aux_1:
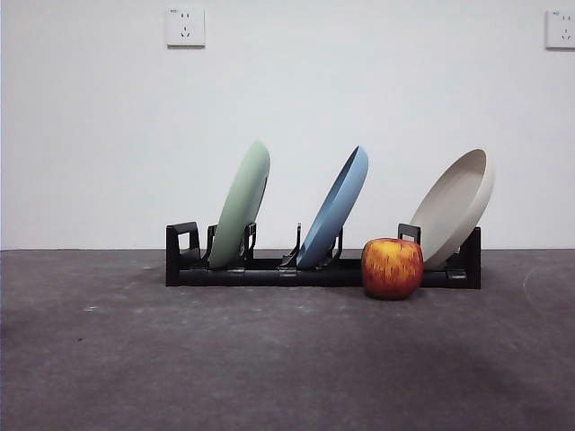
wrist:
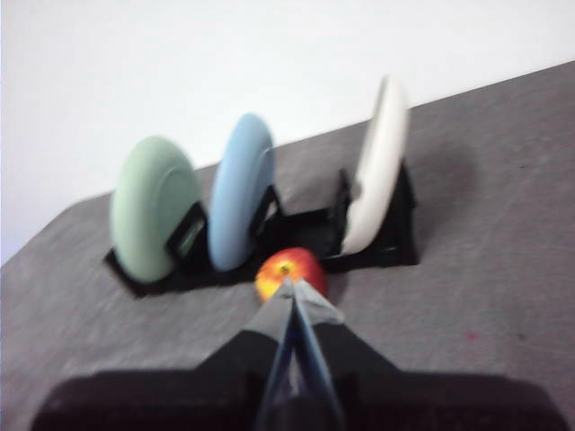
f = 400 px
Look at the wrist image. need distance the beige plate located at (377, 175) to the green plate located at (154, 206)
10.7 inches.
